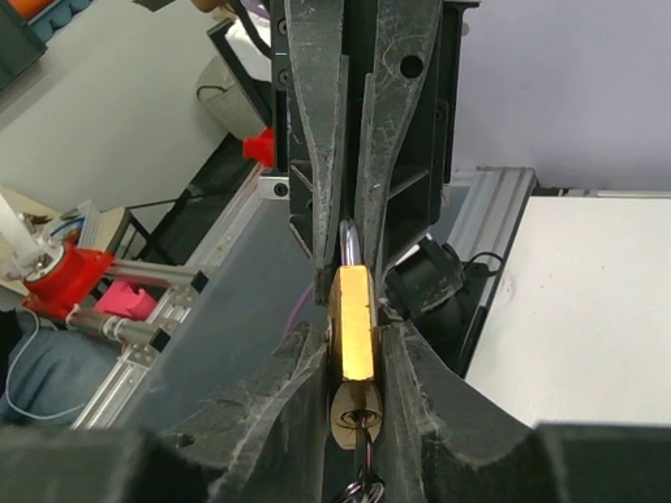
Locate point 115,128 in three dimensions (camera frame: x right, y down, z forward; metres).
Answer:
(-0.932, -0.524, 2.440)

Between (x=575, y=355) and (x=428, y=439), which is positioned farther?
(x=575, y=355)

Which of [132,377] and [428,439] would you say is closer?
[428,439]

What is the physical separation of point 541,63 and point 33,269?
0.939 meters

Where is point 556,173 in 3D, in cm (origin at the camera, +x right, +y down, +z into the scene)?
(32.8, -11.4, 81.0)

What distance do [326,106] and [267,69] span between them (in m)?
0.328

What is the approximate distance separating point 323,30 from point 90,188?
2400 mm

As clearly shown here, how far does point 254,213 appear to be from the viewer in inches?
41.98

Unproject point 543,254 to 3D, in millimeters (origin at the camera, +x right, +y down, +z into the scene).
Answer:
(272, 4, 717)

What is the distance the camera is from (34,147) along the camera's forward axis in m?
2.173

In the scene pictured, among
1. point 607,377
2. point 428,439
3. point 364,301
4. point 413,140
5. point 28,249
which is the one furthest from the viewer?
point 28,249

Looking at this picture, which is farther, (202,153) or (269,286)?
(202,153)

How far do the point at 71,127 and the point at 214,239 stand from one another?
5.080 ft

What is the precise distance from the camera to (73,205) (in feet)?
7.544

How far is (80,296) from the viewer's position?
1079 mm

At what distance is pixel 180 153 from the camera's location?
107.13 inches

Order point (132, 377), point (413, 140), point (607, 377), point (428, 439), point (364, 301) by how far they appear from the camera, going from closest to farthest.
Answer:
point (428, 439) → point (364, 301) → point (413, 140) → point (607, 377) → point (132, 377)

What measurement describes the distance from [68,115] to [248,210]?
156.7 centimetres

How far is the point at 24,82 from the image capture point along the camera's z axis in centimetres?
214.4

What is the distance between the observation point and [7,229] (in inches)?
40.12

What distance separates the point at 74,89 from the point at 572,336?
7.395ft

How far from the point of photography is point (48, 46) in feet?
7.273

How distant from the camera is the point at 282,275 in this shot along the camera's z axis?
3.010ft
